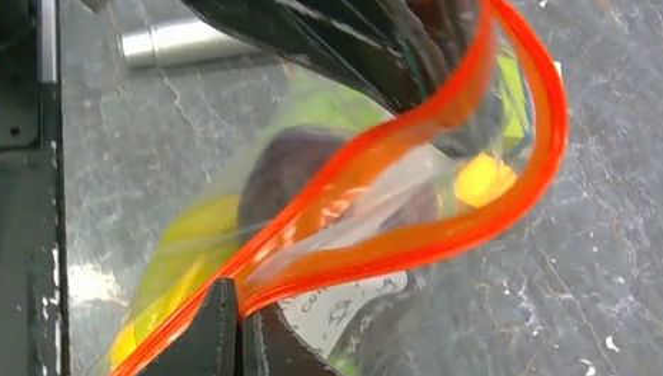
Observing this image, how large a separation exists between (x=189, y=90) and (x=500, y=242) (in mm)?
241

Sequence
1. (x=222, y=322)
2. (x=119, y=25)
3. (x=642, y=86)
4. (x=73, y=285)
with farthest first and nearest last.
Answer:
(x=642, y=86) > (x=119, y=25) > (x=73, y=285) > (x=222, y=322)

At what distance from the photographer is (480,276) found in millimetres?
429

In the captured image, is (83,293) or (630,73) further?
(630,73)

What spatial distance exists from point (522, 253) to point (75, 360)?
0.996 feet

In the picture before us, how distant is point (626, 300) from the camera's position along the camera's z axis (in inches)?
17.52

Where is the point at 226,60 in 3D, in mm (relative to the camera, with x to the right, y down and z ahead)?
(-77, -92, 449)

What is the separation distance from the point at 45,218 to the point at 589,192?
1.243 ft

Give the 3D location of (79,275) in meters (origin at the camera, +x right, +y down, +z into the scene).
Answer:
(-0.160, 0.055, 0.372)

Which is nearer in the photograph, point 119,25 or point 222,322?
point 222,322

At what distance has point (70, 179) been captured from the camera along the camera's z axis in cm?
39.3

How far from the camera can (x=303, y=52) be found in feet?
0.498

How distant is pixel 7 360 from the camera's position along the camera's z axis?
0.344m

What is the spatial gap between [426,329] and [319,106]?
0.170m

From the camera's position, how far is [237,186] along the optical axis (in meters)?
0.414

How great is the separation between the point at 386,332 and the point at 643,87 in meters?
0.287

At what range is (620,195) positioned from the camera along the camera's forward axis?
18.70 inches

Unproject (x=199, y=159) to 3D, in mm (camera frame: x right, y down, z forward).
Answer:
(-91, -19, 417)

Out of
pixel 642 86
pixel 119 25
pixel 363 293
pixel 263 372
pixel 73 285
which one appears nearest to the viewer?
pixel 263 372

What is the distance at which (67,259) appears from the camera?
374 mm

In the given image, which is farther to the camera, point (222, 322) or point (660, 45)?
point (660, 45)

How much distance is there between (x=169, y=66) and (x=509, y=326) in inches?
11.55

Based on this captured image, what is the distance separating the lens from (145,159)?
1.341 ft
